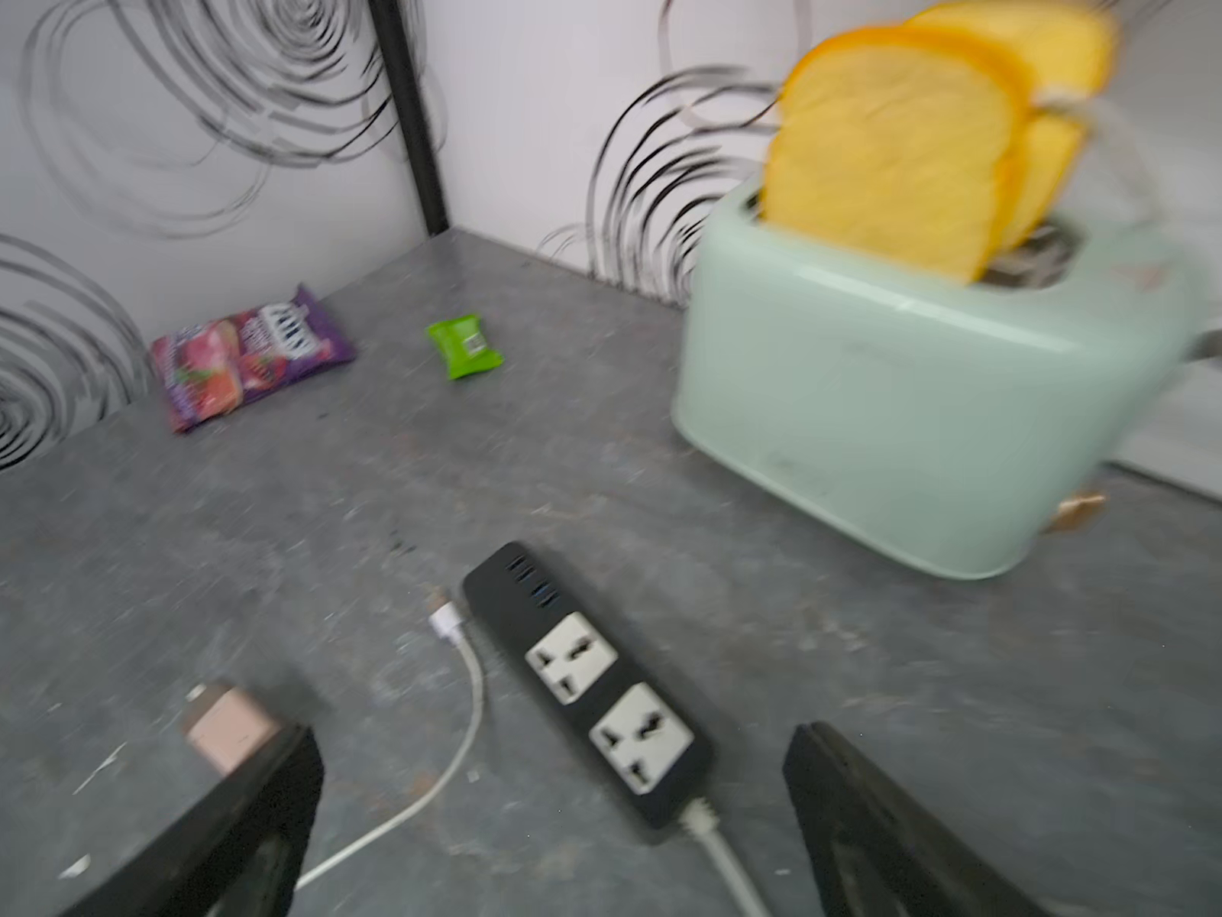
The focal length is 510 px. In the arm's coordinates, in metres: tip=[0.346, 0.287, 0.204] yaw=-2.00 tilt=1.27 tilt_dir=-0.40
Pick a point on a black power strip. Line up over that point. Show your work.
Black power strip: at (636, 733)
Going straight down, the gripper lands at: (609, 912)
Error right in the picture ≈ 0.018 m
Error up in the picture ≈ 0.057 m
Picture right, in the arm's axes = (cos(yaw), sin(yaw)) = (cos(-2.00), sin(-2.00)) = (-0.416, -0.909)
Picture up, in the arm's axes = (-sin(yaw), cos(yaw)) = (0.909, -0.416)
Move = error right * picture right + error up * picture up = 0.018 * (-0.416, -0.909) + 0.057 * (0.909, -0.416) = (0.044, -0.040) m
Target = tip + move = (0.346, 0.287) + (0.044, -0.040) = (0.390, 0.247) m
Length of the move = sqrt(0.044^2 + (-0.040)^2) = 0.059 m
Lined up before moving (within 0.02 m)? 0.059 >= 0.02, so no
